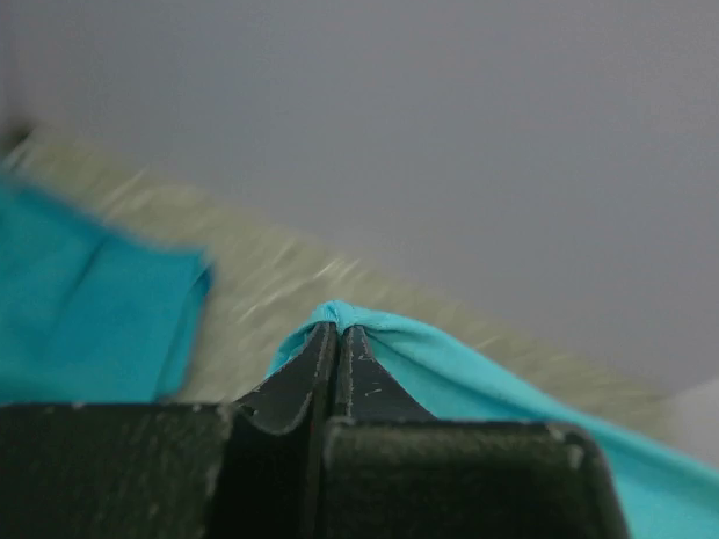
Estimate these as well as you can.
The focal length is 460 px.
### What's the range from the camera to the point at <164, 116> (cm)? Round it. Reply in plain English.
The z-distance from the camera to the point at <164, 116> is 57 cm.

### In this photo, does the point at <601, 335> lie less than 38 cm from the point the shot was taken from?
no

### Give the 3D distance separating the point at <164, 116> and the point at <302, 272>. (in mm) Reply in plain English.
Taking depth into account, the point at <164, 116> and the point at <302, 272> are 283 mm apart.

